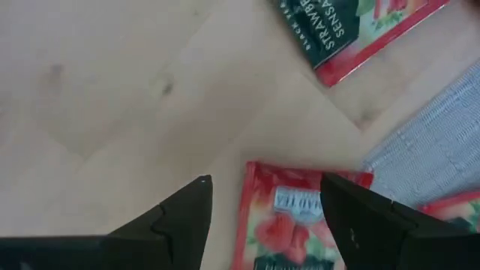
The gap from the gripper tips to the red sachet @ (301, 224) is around 33 millimetres.
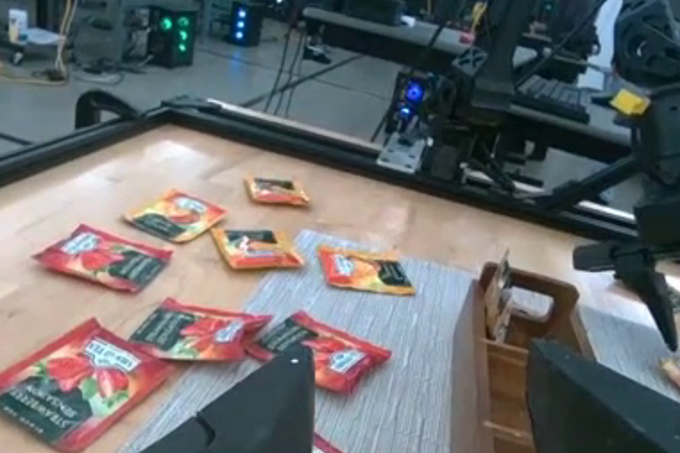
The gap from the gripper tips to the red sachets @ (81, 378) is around 252 millimetres.
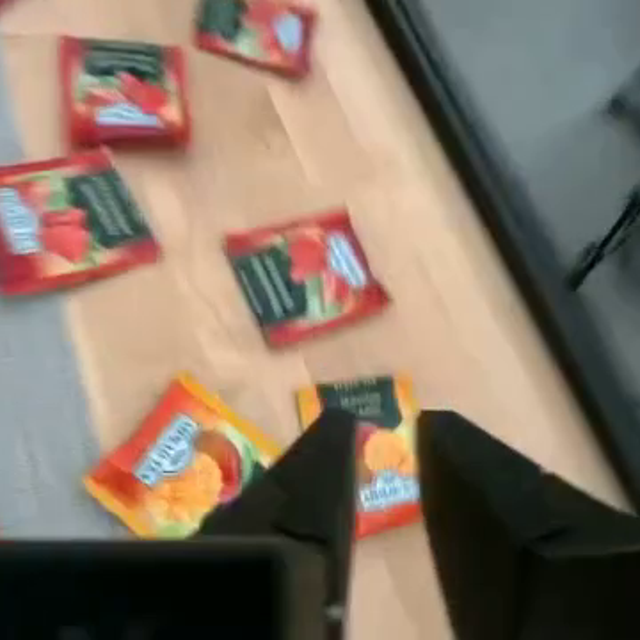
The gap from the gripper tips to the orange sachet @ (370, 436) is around 184 millimetres.
